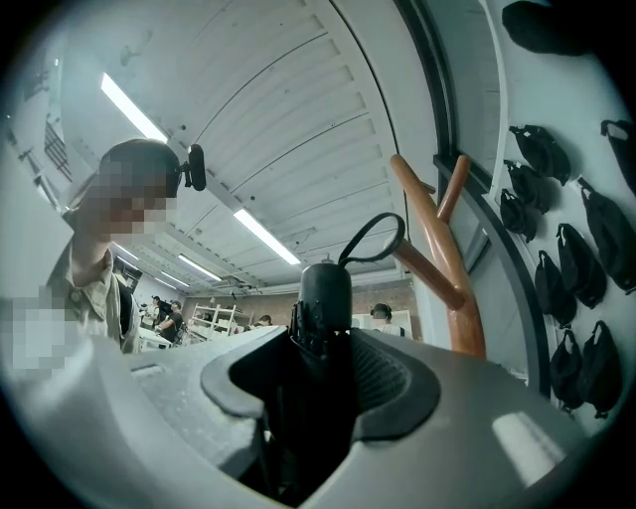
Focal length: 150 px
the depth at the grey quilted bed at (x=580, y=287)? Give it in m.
Not in the image
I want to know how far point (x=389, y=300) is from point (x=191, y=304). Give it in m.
Around 7.58 m
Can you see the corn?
No
